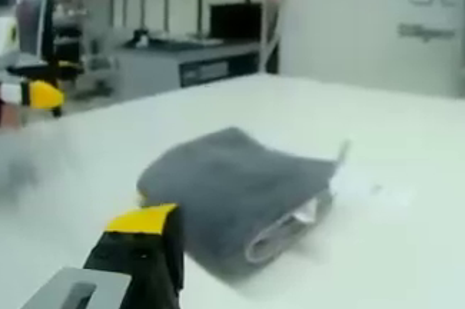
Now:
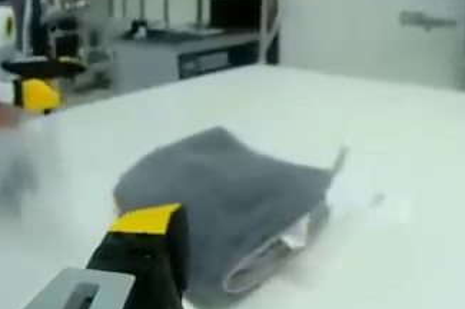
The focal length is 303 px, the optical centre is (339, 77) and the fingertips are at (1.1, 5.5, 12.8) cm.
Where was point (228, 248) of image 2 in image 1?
[251, 220]
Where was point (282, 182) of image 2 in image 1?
[291, 172]
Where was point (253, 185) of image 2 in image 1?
[267, 174]
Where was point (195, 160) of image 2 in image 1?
[214, 154]
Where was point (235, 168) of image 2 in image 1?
[250, 160]
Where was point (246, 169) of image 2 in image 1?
[260, 161]
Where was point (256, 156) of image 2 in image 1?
[268, 151]
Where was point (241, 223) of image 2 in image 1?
[260, 201]
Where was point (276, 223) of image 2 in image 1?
[289, 203]
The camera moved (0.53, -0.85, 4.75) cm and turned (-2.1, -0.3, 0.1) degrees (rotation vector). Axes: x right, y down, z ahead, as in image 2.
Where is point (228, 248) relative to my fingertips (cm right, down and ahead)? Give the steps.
In image 1: (251, 220)
Lens distortion: too large to triangulate
Depth ≈ 17.0 cm
Right of the camera ≈ -7.4 cm
Down from the camera ≈ 11.4 cm
Offset = (right, down, depth) − fingertips = (-7.4, 11.4, 17.0) − (1.1, 5.5, 12.8) = (-8.5, 5.9, 4.2) cm
Would closing now pinch that exact spot? no
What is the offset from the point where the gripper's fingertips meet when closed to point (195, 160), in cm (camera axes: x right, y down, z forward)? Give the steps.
In image 1: (214, 154)
Lens distortion: too large to triangulate
Depth ≈ 27.2 cm
Right of the camera ≈ -14.5 cm
Down from the camera ≈ 8.4 cm
Offset = (right, down, depth) − fingertips = (-14.5, 8.4, 27.2) − (1.1, 5.5, 12.8) = (-15.6, 2.9, 14.4) cm
Would closing now pinch that exact spot? no
